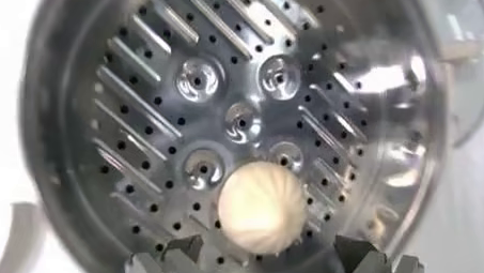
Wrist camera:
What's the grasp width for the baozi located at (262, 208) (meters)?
~0.072 m
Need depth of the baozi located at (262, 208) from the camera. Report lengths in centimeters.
~26.9 cm
